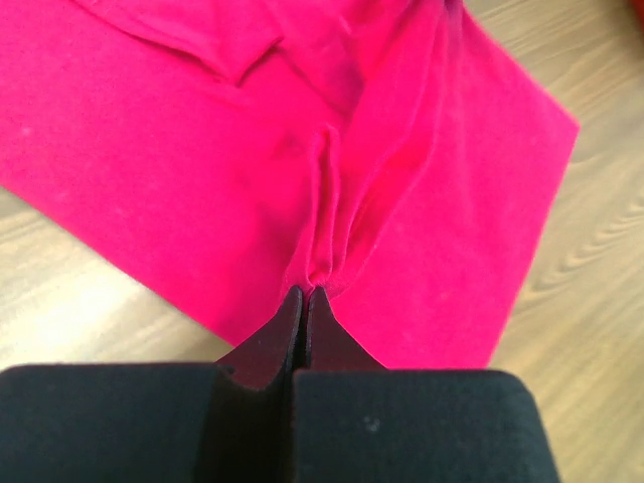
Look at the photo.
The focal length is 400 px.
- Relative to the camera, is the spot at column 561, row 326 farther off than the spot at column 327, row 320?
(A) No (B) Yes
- B
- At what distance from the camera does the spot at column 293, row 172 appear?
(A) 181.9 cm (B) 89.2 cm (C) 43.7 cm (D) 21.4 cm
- D
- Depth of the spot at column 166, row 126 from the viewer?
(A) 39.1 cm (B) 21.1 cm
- B
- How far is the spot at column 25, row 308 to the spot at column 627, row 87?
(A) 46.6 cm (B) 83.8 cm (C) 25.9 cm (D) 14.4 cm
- A
